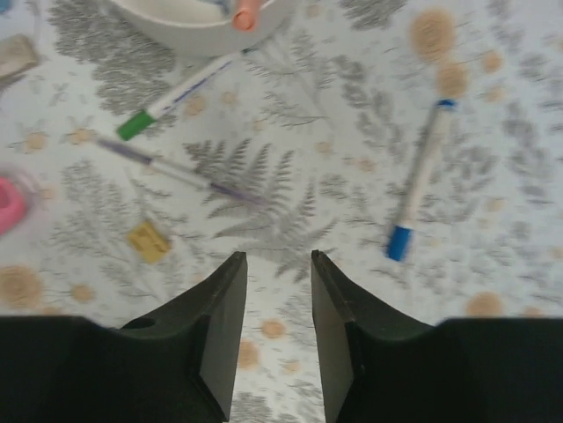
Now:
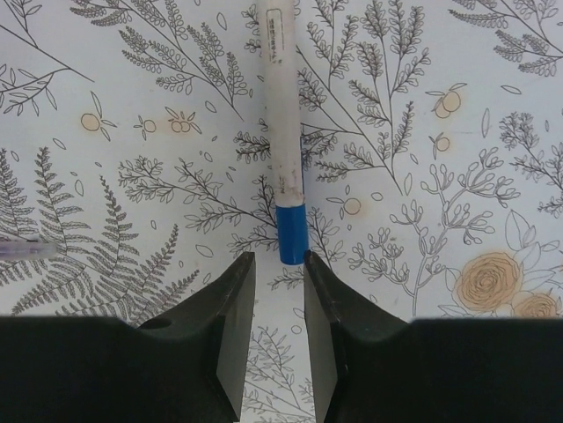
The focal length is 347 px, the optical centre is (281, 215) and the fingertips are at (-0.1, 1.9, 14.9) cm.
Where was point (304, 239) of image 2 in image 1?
[405, 250]
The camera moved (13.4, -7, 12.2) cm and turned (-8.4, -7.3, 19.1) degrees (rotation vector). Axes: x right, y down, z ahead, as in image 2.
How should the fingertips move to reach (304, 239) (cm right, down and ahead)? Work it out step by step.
In image 1: (405, 250)
Lens distortion: small
Corrected for the turn = (405, 250) rotated by (8.4, 7.3, -19.1) degrees = (454, 148)
Shift in x = 454 - 304 = 150 px
Pixels from centre = 454 - 281 = 173 px
Depth = (focal length * move right - pixels from centre * move ahead) / shift = (347 * 13.4 - 173 * 12.2) / 150 = (4649.8 - 2110.6) / 150 = 2539.2 / 150 = 16.9 cm
Right of the camera = (x - centre x) * depth / focal length = (304 - 281) * 16.9 / 347 = 1.1 cm
Down from the camera = (y - centre y) * depth / focal length = (239 - 215) * 16.9 / 347 = 1.2 cm
From the fingertips = (right, down, depth) - fingertips = (1.1, 1.2, 16.9) - (-0.1, 1.9, 14.9) = (1.2, -0.7, 2.0) cm
Between the fingers? no
